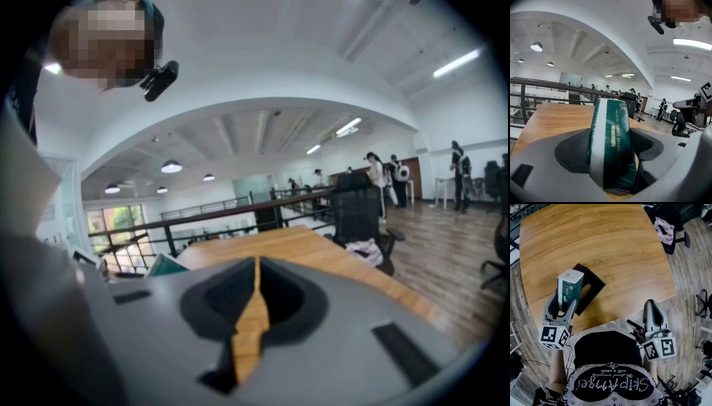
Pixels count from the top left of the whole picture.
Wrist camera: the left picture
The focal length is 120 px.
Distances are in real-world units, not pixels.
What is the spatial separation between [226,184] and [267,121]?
4.336m

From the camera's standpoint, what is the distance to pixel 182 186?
6.499 m

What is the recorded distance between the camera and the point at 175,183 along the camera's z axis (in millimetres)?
6417

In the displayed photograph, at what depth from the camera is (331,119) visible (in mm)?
3516

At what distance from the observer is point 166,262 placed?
215 mm

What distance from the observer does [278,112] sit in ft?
8.015

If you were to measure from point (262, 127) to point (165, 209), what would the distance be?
728.8cm

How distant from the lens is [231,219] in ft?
22.605

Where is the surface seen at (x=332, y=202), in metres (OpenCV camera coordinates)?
(0.755, 0.040, 1.077)

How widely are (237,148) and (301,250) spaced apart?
20.495ft

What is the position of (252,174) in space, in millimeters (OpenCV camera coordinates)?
(-258, -1441, 6882)

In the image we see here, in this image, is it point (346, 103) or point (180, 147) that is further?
point (180, 147)

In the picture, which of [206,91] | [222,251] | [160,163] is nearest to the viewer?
[222,251]

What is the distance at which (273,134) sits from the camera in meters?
4.982

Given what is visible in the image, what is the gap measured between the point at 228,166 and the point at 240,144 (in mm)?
1655

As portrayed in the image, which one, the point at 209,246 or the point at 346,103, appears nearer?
the point at 209,246

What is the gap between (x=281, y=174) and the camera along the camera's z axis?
22.622 feet

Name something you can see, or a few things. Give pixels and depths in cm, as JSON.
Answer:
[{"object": "packet", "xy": [163, 265], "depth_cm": 20.7}]
